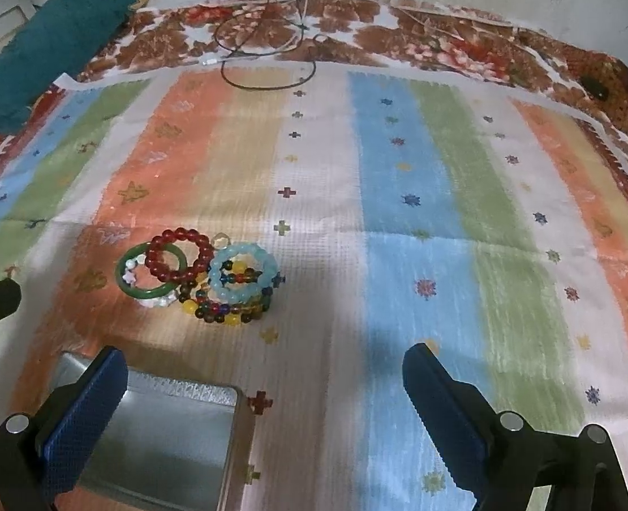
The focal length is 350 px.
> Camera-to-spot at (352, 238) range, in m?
Measured from the camera, the spot at (352, 238) is 0.348 m away.
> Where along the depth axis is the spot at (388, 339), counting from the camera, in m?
From the lens, the spot at (388, 339) is about 0.286 m away.
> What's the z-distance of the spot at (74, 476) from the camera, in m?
In camera coordinates, the spot at (74, 476) has a depth of 0.060 m.
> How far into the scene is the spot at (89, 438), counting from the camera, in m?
The z-distance from the camera to the spot at (89, 438) is 0.072 m.
